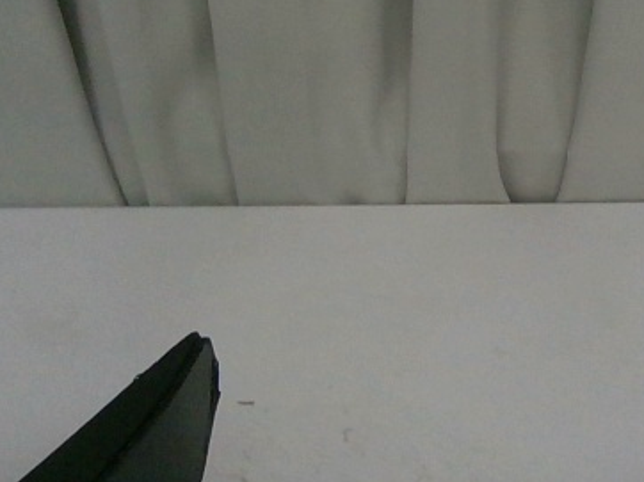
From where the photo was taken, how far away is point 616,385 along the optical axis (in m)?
0.434

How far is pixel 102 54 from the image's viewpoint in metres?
0.553

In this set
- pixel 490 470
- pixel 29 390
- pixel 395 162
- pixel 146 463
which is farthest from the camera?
pixel 395 162

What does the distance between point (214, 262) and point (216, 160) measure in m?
0.092

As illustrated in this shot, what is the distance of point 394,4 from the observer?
501 mm

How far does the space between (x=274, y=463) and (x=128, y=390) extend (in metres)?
0.338

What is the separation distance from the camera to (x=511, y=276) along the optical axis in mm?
529

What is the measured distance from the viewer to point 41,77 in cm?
56.2

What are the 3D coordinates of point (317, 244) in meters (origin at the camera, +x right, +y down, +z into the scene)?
(-0.002, 0.002, 0.583)

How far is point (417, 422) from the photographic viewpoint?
0.427 meters

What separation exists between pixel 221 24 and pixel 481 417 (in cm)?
32.1

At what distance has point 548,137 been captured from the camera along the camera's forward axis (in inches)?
21.92

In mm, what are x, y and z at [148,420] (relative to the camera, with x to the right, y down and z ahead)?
(-20, 21, 89)

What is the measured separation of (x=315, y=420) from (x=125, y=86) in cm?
29.3

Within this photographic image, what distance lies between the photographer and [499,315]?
0.496 metres

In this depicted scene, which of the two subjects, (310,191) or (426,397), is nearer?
(426,397)

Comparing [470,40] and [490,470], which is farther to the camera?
[470,40]

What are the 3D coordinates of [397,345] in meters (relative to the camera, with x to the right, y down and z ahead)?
(0.052, 0.070, 0.481)

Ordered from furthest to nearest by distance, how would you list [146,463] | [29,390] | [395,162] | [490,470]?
[395,162] > [29,390] > [490,470] > [146,463]

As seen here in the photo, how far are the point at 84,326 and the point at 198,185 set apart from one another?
0.160m

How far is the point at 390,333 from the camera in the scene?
1.613 feet

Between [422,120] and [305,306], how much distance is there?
170mm

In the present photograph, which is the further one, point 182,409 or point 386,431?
point 386,431
